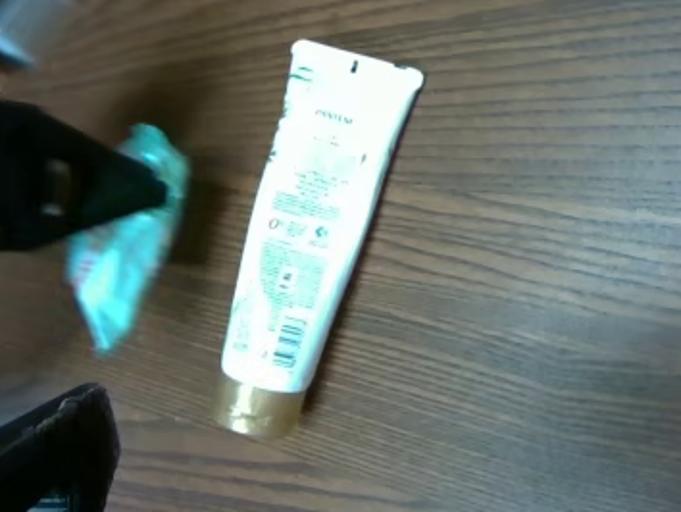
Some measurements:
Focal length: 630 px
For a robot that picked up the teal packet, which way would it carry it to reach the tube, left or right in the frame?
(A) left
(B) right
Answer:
B
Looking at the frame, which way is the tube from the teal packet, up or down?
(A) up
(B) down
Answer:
A
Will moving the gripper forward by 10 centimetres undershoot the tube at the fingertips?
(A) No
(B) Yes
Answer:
B
